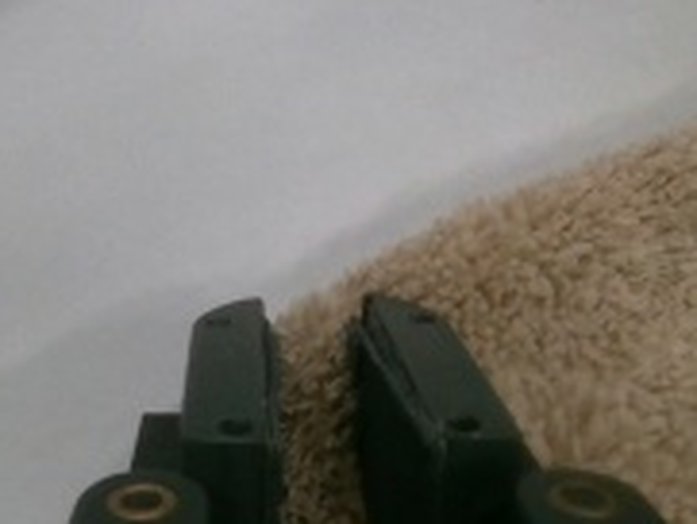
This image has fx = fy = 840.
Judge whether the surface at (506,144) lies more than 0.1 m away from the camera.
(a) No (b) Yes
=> b
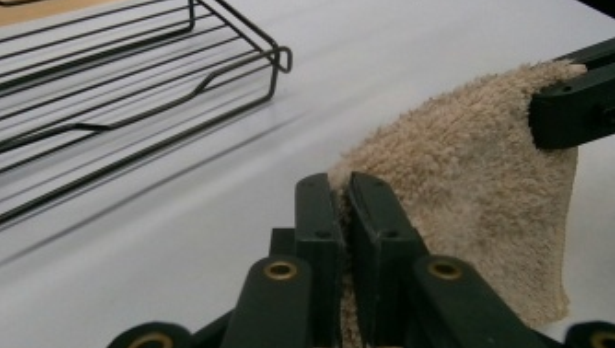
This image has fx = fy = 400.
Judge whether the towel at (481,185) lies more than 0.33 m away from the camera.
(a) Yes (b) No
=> b
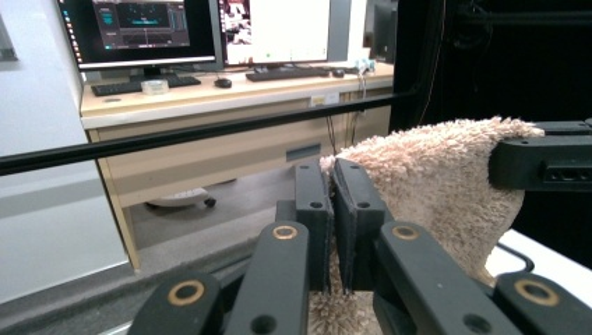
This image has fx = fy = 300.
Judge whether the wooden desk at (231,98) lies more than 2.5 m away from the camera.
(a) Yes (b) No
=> b
